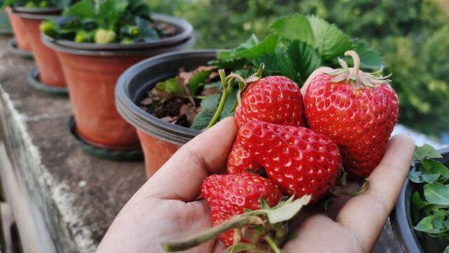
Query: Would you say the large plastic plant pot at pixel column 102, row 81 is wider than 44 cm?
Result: No.
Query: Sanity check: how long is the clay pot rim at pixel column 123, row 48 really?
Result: 23.6 cm.
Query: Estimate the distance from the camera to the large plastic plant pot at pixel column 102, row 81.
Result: 98.8 cm.
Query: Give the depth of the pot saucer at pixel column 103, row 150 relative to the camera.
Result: 103.5 cm.
